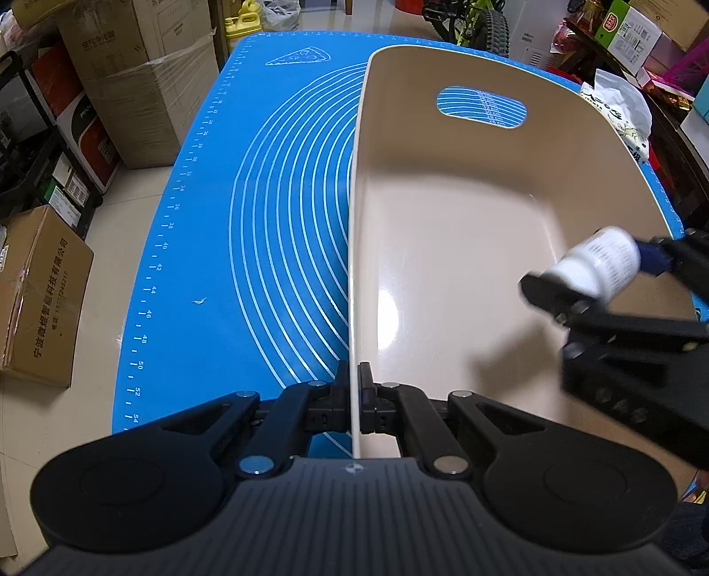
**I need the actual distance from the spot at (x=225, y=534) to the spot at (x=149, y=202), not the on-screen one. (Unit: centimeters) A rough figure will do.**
98

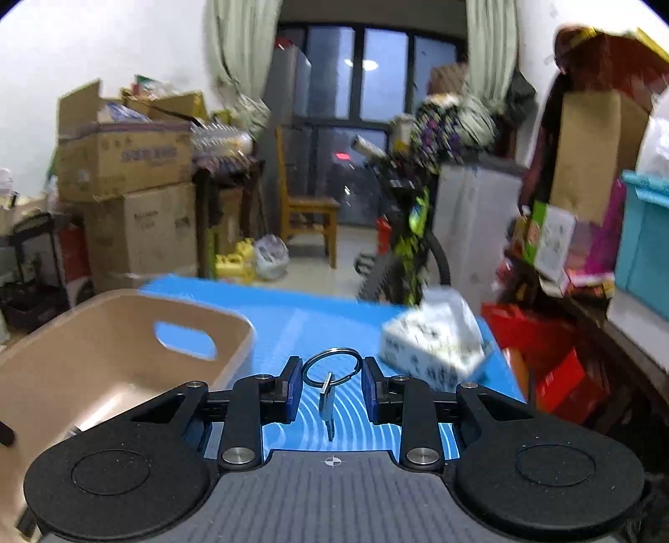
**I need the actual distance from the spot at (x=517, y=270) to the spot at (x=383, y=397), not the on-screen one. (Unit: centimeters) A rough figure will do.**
118

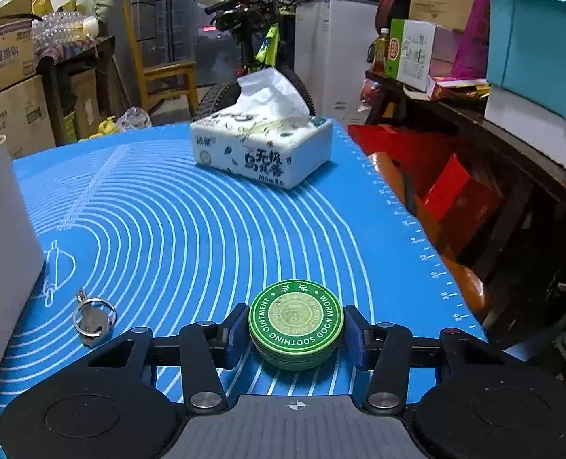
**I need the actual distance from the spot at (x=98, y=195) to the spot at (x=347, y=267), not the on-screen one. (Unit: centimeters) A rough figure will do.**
28

